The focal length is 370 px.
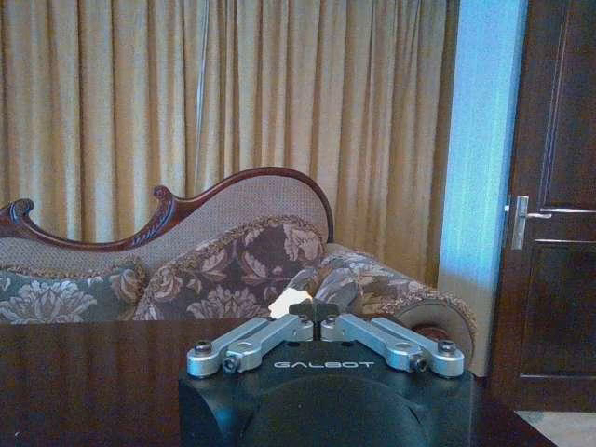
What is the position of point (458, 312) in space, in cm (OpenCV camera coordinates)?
(45.2, 24.0, 99.8)

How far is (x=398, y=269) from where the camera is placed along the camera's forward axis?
2507 millimetres

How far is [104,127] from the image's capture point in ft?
6.565

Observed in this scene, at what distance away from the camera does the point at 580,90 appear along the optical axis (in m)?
1.528

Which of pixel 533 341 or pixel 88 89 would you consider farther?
pixel 88 89

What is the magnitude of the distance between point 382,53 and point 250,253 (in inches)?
66.17

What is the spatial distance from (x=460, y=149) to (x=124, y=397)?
203.2 cm

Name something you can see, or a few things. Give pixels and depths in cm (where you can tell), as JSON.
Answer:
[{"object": "crumpled white paper scrap", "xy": [283, 303]}, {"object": "dark door", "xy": [558, 213], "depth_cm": 158.2}]

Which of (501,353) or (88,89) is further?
(88,89)

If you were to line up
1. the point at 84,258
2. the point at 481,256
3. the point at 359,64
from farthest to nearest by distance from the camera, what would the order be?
1. the point at 359,64
2. the point at 481,256
3. the point at 84,258

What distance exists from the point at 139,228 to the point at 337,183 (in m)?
1.248

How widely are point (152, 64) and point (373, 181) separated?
152.0cm

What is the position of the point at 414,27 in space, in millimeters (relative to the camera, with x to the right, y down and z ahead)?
(787, -1295, 2365)

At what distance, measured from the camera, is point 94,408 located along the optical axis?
32.8cm

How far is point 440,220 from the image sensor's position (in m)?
2.493

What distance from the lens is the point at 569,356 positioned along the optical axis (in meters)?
1.662

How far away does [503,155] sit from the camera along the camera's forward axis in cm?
164.2

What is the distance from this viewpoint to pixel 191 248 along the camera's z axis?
159.8cm
